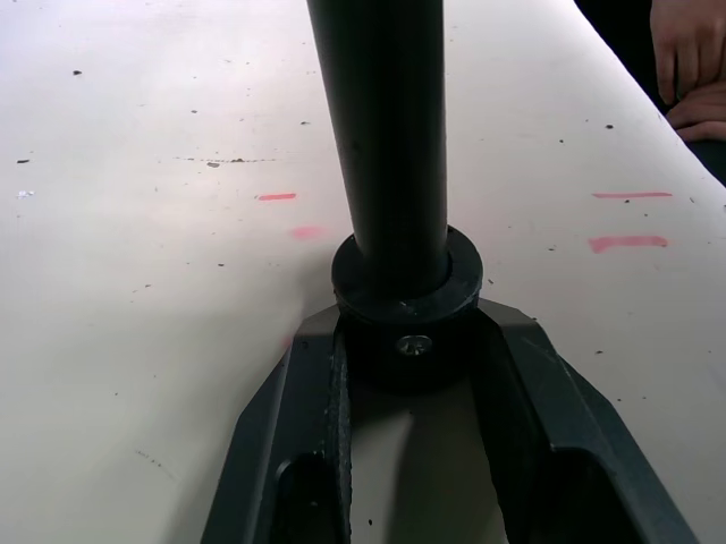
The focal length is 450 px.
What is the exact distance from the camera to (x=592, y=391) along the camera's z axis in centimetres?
6.5

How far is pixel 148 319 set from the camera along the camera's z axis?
0.357ft

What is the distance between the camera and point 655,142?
0.155m

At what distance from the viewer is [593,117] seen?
0.544ft

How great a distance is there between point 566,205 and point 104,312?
5.11 inches

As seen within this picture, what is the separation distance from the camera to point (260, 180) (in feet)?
0.468

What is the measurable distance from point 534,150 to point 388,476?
0.382 ft

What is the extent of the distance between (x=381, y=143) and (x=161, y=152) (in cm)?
12.2

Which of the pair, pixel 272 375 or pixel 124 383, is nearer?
pixel 272 375

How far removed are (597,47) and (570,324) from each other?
167 millimetres

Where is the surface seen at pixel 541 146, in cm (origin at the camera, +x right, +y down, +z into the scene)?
(6.1, -4.3, 15.2)

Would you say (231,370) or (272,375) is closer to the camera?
(272,375)

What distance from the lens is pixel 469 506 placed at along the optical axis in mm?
80

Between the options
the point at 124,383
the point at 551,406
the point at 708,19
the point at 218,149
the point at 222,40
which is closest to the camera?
the point at 551,406

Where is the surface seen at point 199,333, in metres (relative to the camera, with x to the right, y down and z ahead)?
(-0.039, 0.015, 0.105)

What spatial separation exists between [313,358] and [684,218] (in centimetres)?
12.0

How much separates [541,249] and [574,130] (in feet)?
0.213

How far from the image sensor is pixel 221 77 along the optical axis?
0.187 m

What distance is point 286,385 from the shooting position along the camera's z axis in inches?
2.61

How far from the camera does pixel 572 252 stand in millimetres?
119

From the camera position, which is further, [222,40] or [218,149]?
[222,40]

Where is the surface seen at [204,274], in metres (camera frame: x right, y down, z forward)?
(-0.042, 0.001, 0.118)

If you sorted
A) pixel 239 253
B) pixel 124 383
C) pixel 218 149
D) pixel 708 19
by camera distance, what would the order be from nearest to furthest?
1. pixel 124 383
2. pixel 239 253
3. pixel 218 149
4. pixel 708 19
